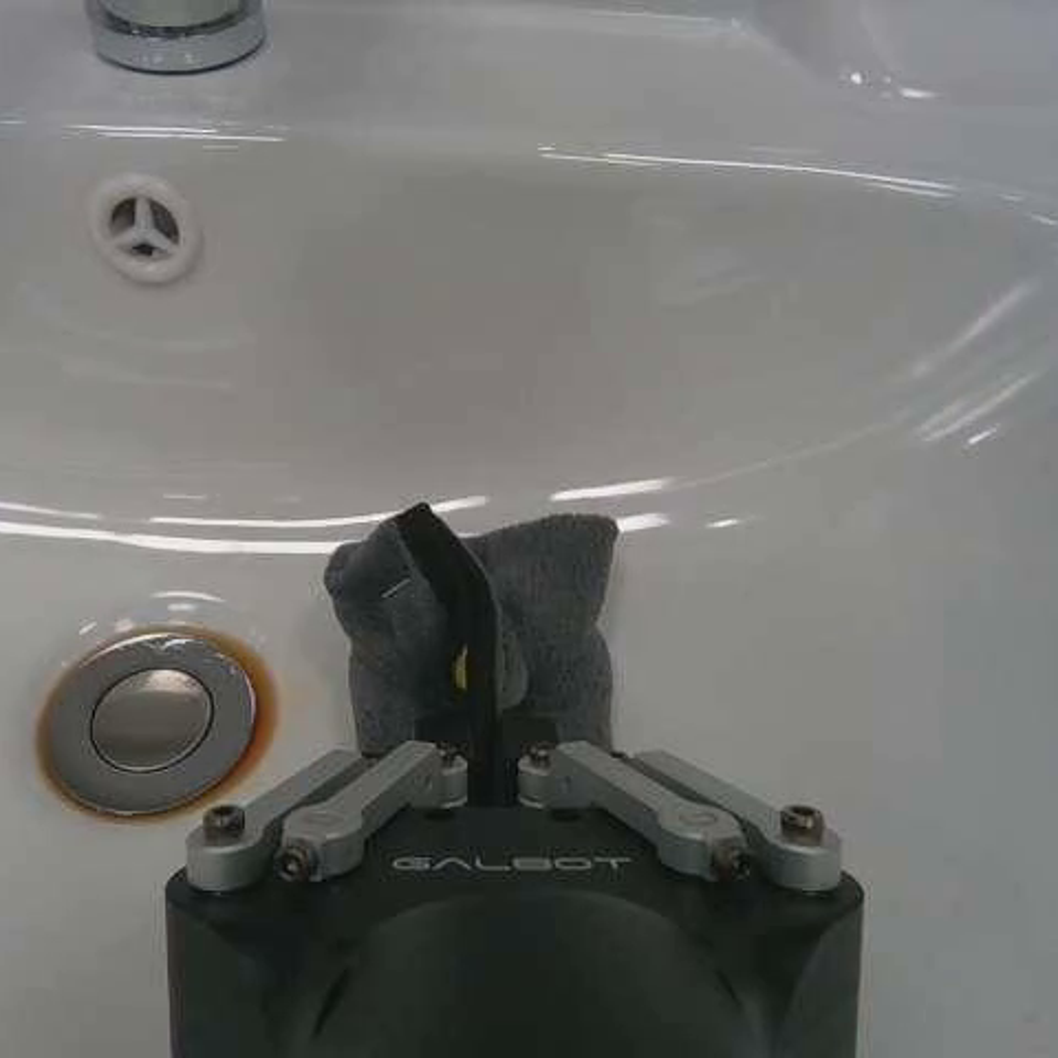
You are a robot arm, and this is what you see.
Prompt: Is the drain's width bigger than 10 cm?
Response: no

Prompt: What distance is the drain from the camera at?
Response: 25.0 cm

